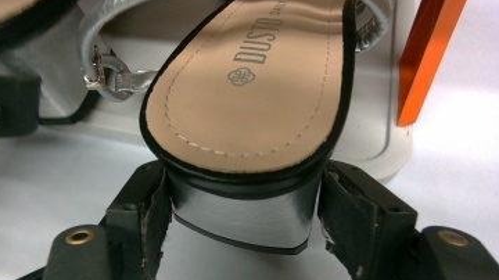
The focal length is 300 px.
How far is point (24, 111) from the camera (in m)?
0.117
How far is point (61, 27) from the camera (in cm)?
12.5
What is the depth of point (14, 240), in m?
0.143
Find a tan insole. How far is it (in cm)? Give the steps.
Pixel: (244, 100)
Opposite edges: (155, 84), (340, 84)
Size in the image = 340 - 155 = 185 px
Actual size ≈ 5.0 cm
Distance = focal length * actual size / size in the image = 300 * 5.0 / 185 = 8.1 cm
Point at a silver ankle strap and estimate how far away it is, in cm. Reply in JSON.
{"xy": [132, 82], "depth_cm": 13.8}
